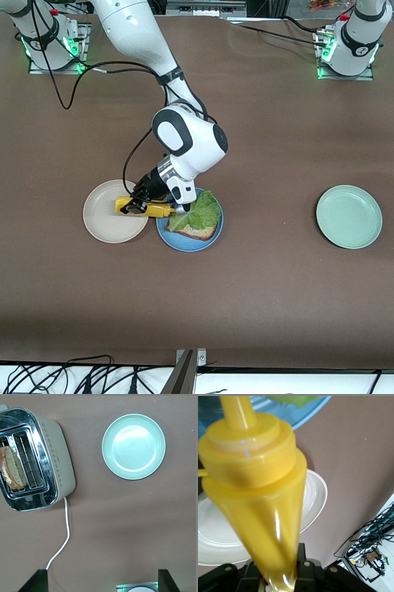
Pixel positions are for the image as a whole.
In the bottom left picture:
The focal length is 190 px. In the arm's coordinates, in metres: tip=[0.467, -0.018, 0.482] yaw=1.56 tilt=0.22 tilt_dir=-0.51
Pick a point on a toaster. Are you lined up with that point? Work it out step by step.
Toaster: at (27, 458)
Where the gripper would land: (127, 480)
Error right in the image ≈ -0.248 m
Error up in the image ≈ 0.085 m
Image right, in the arm's axes = (cos(yaw), sin(yaw)) = (cos(1.56), sin(1.56)) = (0.011, 1.000)
Image up, in the arm's axes = (-sin(yaw), cos(yaw)) = (-1.000, 0.011)
Move = error right × image right + error up × image up = -0.248 × (0.011, 1.000) + 0.085 × (-1.000, 0.011) = (-0.088, -0.247) m
Goal = tip + move = (0.467, -0.018) + (-0.088, -0.247) = (0.379, -0.265) m
Distance to move = √((-0.088)² + (-0.247)²) = 0.262 m
Lined up (within 0.02 m)? 0.262 ≥ 0.02, so no
